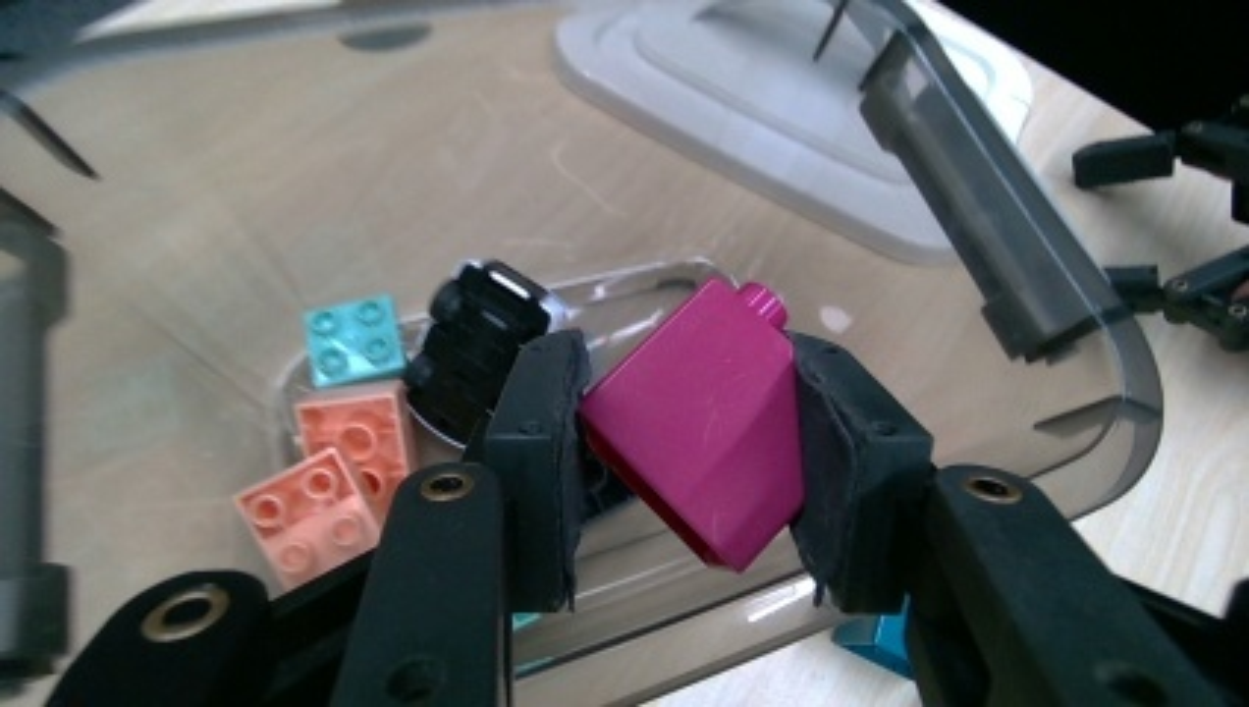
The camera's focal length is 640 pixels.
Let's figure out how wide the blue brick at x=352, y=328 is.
3.3 cm

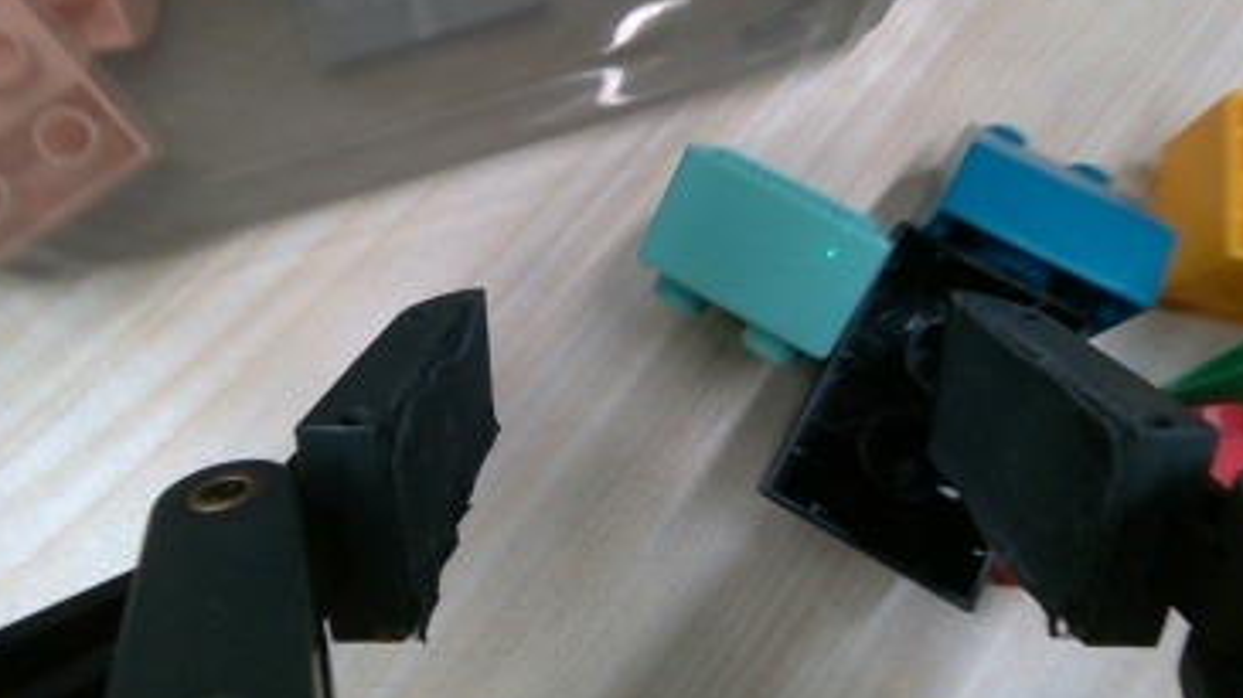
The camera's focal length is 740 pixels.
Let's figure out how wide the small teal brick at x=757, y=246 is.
2.1 cm

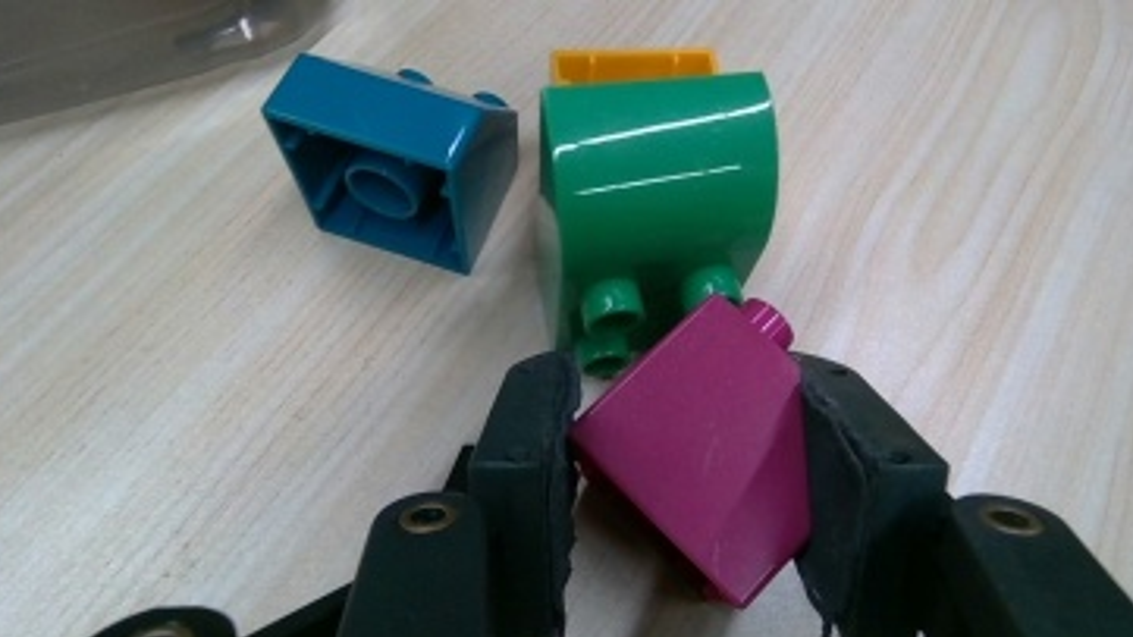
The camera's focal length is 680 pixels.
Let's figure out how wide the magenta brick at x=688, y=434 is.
2.8 cm

